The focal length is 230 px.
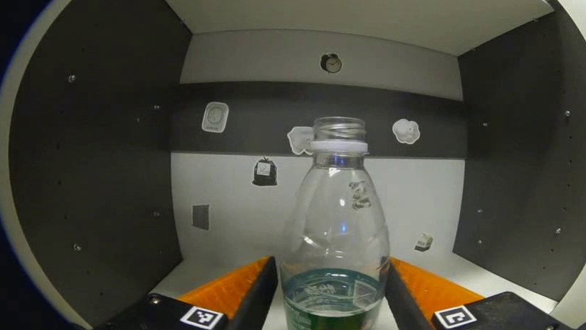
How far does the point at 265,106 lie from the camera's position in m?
0.318

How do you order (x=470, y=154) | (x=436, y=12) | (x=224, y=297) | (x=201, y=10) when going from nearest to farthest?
(x=224, y=297)
(x=436, y=12)
(x=201, y=10)
(x=470, y=154)

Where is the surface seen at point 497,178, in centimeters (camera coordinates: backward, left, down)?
(-24.1, -30.1, 2.6)

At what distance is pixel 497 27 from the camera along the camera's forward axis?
17.4 cm

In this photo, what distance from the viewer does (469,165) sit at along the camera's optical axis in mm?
309

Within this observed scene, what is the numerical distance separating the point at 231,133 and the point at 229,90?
0.073m

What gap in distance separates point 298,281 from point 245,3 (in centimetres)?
35.4

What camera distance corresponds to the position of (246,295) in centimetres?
10.6

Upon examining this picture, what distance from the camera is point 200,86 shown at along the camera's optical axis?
0.315 meters

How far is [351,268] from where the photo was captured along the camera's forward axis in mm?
108

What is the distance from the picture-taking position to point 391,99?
0.316 m

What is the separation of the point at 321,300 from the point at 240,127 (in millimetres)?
272

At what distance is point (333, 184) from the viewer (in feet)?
0.385

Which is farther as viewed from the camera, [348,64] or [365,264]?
[348,64]

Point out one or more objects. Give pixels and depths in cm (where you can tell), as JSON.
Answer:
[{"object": "green band label", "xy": [330, 321]}, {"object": "clear plastic bottle", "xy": [335, 242]}, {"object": "small stickers", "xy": [264, 172], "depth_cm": 32.3}]

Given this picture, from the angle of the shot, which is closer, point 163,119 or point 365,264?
point 365,264

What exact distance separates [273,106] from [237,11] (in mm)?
179

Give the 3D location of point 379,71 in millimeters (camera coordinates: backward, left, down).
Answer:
(-316, -131, -167)
